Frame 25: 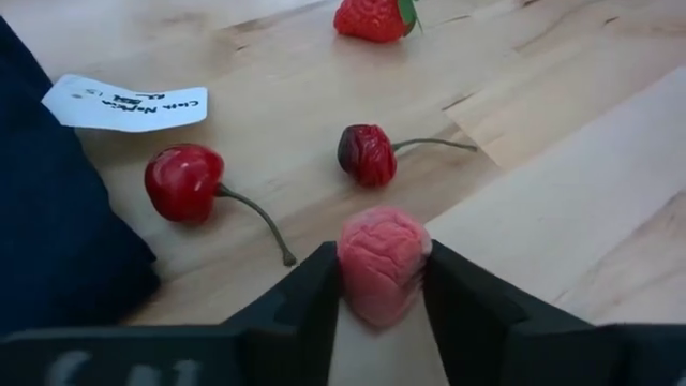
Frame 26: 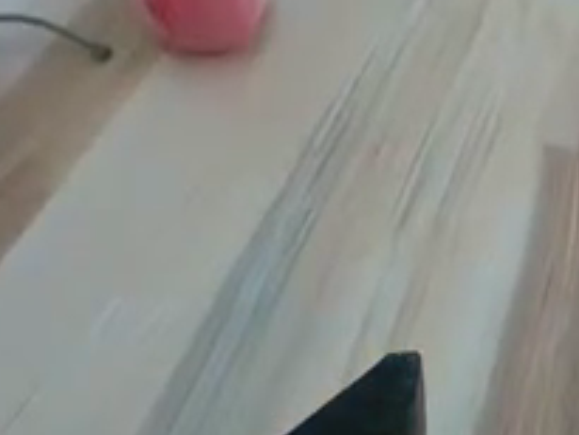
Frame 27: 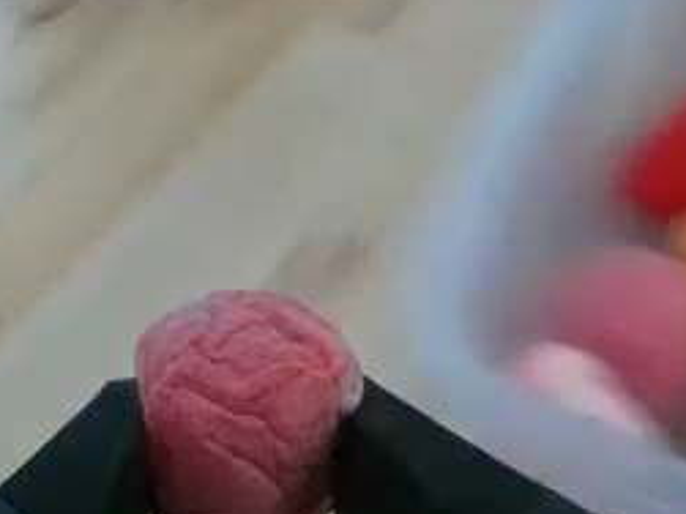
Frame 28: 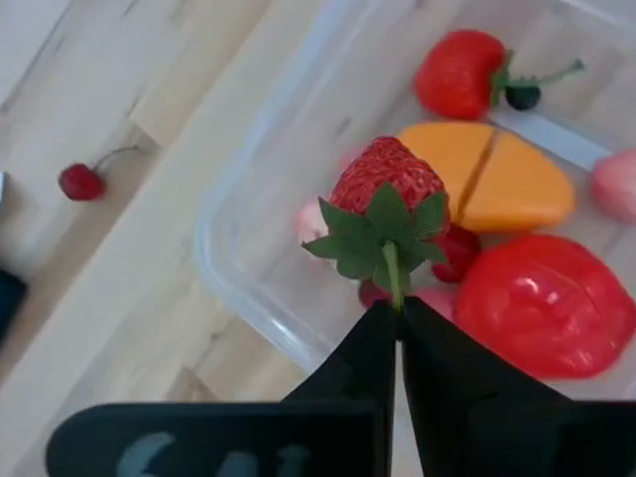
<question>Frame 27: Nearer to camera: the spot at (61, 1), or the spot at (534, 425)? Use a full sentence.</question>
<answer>Depth-wise, of the spot at (61, 1) and the spot at (534, 425), the nearer is the spot at (534, 425).</answer>
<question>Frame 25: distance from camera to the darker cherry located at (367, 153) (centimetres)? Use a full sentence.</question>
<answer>The photo places the darker cherry located at (367, 153) at a depth of 11.7 cm.</answer>
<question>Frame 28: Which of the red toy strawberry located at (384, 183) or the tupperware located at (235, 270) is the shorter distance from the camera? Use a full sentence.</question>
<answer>From the camera's viewpoint, the closer of the red toy strawberry located at (384, 183) and the tupperware located at (235, 270) is the red toy strawberry.</answer>
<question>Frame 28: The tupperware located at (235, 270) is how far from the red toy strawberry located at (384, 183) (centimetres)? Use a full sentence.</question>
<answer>Measured point to point, the red toy strawberry located at (384, 183) and the tupperware located at (235, 270) are 15.4 cm apart.</answer>
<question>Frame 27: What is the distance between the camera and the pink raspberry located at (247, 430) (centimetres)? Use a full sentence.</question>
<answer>The depth at the pink raspberry located at (247, 430) is 8.9 cm.</answer>
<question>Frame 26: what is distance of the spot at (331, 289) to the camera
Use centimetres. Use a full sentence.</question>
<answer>The estimated depth of the spot at (331, 289) from the camera is 16.9 cm.</answer>
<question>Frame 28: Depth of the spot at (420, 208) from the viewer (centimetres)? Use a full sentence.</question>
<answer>From the lens, the spot at (420, 208) is about 10.2 cm away.</answer>
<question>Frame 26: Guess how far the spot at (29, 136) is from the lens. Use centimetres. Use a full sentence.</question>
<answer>From where the picture was taken, the spot at (29, 136) is about 20.6 cm away.</answer>
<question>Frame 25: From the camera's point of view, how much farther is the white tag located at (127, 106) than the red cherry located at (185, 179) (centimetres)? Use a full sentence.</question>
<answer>The white tag located at (127, 106) is farther from the camera than the red cherry located at (185, 179) by 2.3 cm.</answer>
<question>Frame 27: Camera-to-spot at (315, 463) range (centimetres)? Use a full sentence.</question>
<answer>The spot at (315, 463) appears at a camera distance of 9.3 cm.</answer>
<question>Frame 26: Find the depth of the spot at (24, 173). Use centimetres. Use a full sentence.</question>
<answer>The spot at (24, 173) appears at a camera distance of 20.0 cm.</answer>
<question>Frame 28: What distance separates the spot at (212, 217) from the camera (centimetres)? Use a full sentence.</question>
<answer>The camera's distance to the spot at (212, 217) comes out to 24.8 cm.</answer>
